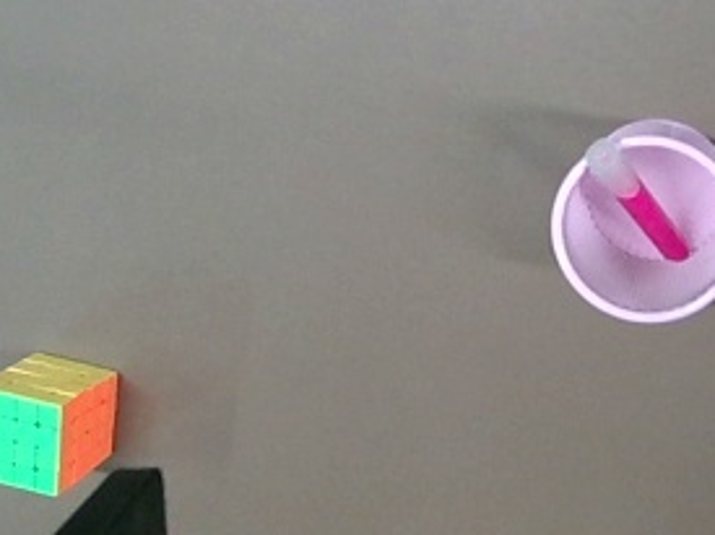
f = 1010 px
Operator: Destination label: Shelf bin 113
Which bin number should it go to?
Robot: Bin 113
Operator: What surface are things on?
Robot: A plain grey surface
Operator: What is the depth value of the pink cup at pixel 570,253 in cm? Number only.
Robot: 48.6
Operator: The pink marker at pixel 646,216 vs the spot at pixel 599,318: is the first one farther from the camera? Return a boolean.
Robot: false
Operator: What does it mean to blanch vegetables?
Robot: Boil briefly, then cool in iced water
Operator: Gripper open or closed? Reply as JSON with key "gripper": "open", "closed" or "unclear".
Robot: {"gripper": "unclear"}
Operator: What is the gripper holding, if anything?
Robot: It doesn't appear to be holding anything in view.
